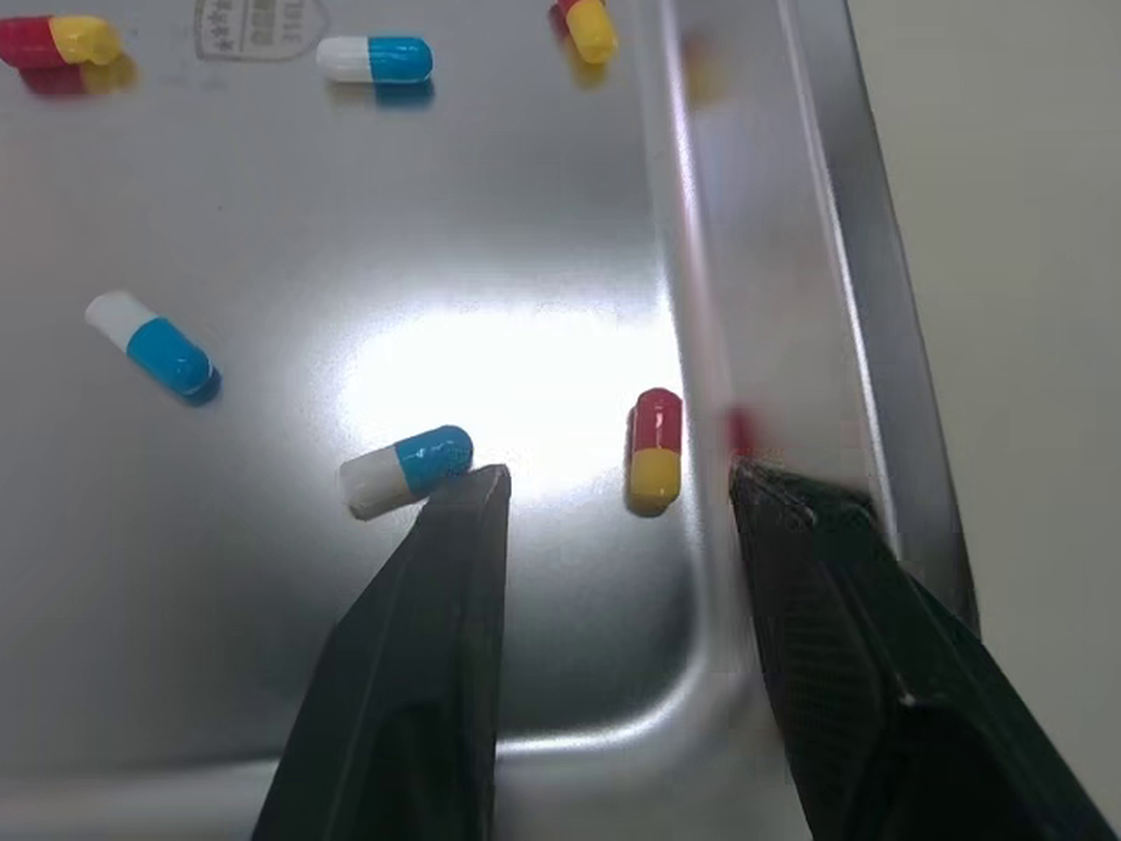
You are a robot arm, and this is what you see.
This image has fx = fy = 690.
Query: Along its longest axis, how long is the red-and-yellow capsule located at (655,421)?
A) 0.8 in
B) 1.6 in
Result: A
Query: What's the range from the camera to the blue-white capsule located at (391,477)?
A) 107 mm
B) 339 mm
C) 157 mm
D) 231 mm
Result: A
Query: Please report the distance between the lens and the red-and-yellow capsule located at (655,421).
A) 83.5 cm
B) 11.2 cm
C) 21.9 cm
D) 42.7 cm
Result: B
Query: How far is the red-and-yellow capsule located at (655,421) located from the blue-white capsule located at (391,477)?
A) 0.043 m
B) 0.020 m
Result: A
